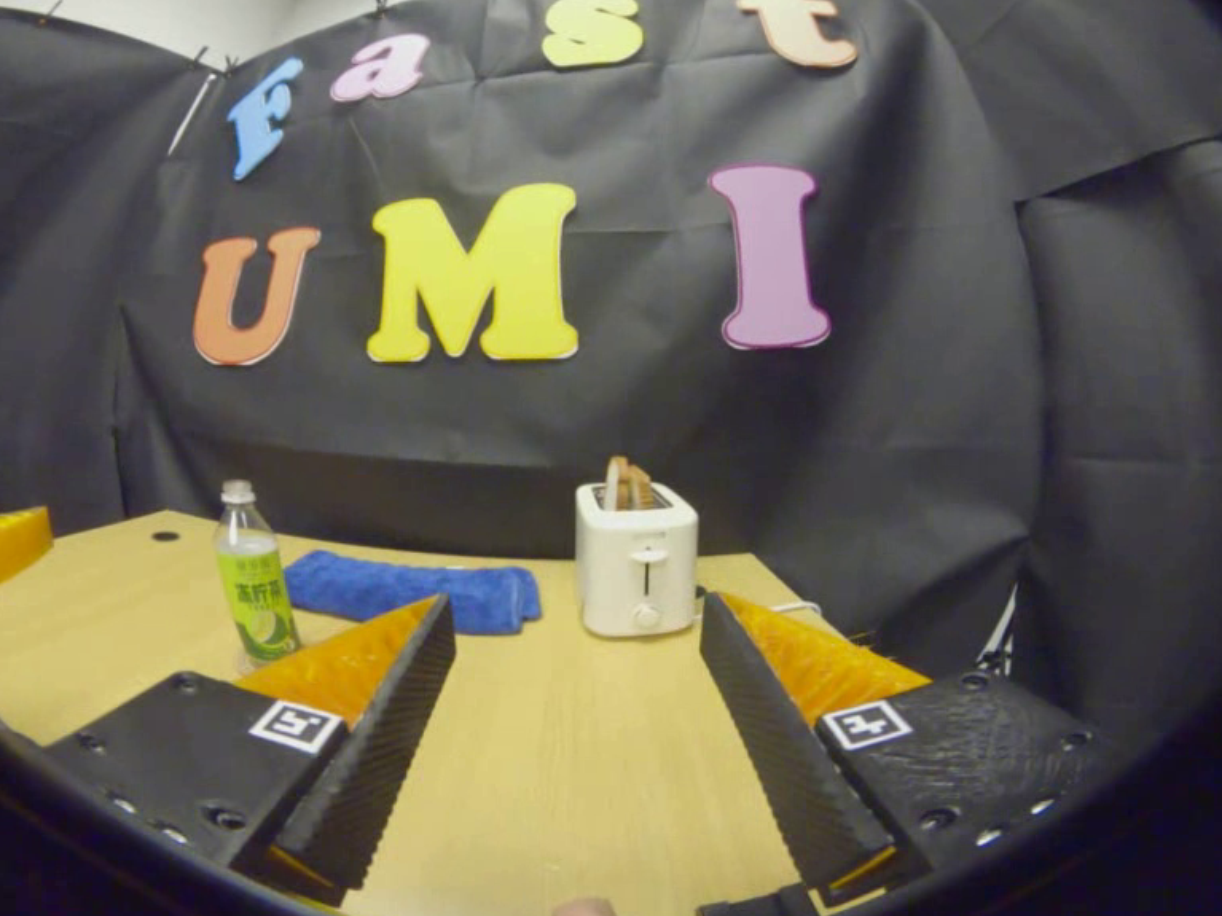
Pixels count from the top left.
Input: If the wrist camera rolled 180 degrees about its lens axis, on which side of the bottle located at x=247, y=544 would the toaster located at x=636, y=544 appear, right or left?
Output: left
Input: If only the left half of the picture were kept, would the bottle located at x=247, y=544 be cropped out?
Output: no
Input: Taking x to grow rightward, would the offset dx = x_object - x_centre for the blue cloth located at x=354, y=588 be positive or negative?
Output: negative
